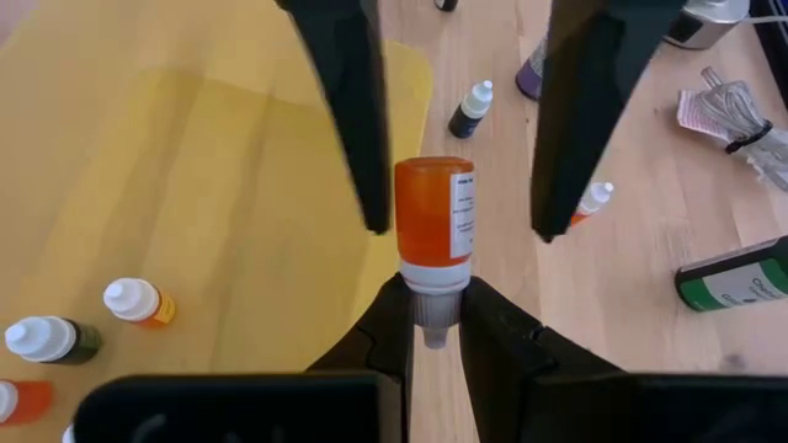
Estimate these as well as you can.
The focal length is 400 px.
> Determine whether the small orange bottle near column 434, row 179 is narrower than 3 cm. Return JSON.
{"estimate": true}
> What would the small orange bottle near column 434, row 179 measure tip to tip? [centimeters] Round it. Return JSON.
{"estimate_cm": 5}
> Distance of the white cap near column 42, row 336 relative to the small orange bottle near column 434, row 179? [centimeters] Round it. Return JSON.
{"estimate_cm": 17}
